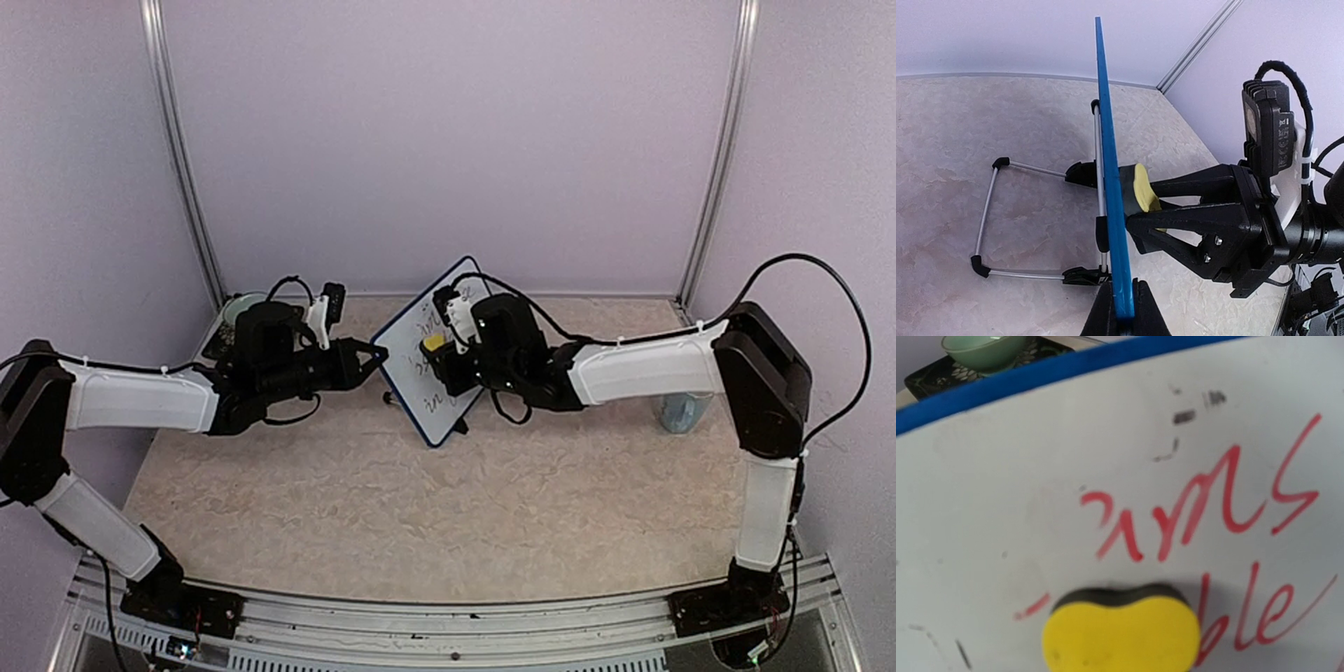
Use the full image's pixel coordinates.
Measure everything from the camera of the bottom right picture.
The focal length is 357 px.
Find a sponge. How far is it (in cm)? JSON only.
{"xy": [1121, 634], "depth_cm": 7.6}
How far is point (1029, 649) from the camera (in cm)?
9.1
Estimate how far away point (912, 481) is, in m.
0.074
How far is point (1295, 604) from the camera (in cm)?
11.8
